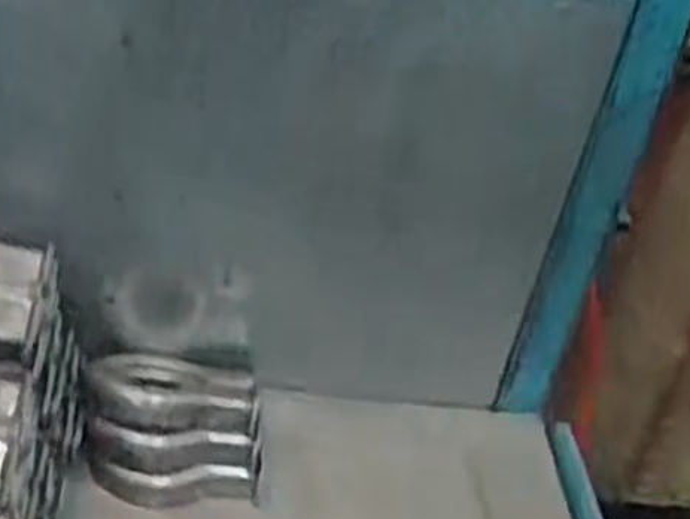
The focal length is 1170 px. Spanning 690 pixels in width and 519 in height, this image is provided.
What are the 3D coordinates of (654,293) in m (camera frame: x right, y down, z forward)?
(0.277, 0.031, 1.066)

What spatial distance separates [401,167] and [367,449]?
204mm

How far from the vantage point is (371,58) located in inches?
29.28

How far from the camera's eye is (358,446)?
2.762 feet

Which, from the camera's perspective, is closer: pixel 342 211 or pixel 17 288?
pixel 17 288

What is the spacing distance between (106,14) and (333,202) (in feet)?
0.775

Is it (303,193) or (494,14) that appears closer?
(494,14)

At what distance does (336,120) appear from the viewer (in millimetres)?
798

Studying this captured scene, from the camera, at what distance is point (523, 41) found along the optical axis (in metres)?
0.726

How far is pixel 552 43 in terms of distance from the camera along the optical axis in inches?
28.78

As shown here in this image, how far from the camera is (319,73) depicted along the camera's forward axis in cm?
75.9

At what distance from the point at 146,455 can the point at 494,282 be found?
31.9 centimetres

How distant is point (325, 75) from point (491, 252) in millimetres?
231

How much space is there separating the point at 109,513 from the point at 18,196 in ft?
0.753

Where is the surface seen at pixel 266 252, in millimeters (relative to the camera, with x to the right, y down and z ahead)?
(-60, -5, 888)

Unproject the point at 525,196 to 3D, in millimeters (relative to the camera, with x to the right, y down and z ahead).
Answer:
(132, -46, 870)

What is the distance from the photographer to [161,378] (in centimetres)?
83.9

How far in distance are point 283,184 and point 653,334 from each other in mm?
436

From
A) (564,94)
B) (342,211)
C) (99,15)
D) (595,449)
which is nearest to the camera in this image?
(99,15)

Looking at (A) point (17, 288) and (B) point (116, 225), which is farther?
(B) point (116, 225)

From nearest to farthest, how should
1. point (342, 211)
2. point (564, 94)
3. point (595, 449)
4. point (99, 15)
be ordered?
1. point (99, 15)
2. point (564, 94)
3. point (342, 211)
4. point (595, 449)

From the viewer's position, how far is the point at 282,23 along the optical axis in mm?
728

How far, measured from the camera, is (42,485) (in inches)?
28.92
